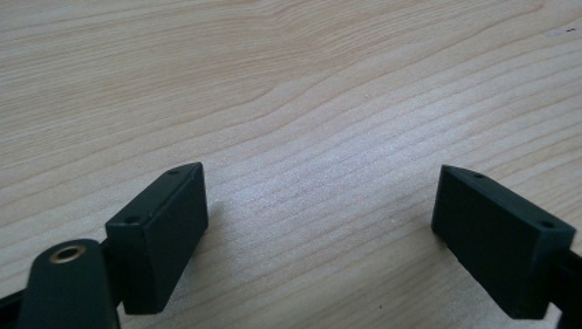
(1) How far is the point at 54,188 from me, looking through this camera? (Unit: centimetres)
Solution: 11.5 centimetres.
(2) I want to know how far the point at 128,87 is from the camera. (Unit: centimetres)
Solution: 13.7 centimetres.
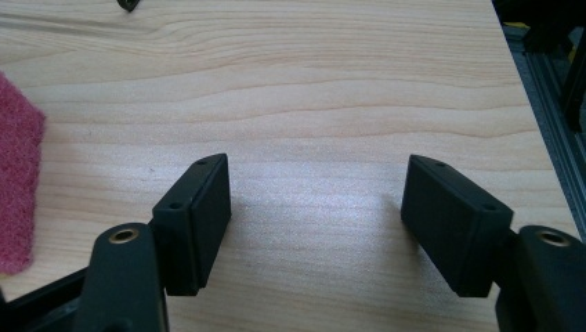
(3) How far is the point at 256,219 from me, looking through this camera? (Unit: centimetres)
Solution: 10.6 centimetres.
(4) I want to know how far the point at 449,93 is from the camera. (Unit: centimetres)
Solution: 13.5 centimetres.
